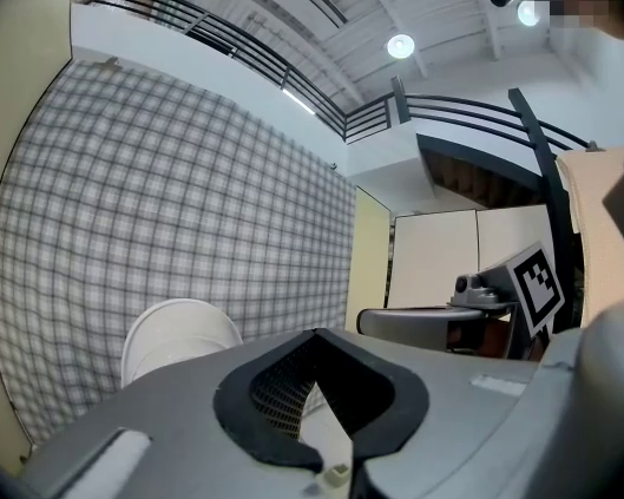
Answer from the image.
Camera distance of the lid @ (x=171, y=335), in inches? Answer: The depth is 13.5 in.
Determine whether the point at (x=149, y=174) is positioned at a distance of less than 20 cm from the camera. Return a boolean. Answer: false
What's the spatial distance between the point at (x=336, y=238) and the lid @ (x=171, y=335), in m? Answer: Best guess: 1.003 m.
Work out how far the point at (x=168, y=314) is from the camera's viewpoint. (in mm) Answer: Estimated at 377 mm.
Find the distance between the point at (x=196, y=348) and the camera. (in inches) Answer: Looks like 14.7 in.
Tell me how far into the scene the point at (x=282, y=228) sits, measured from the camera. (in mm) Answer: Approximately 850 mm.
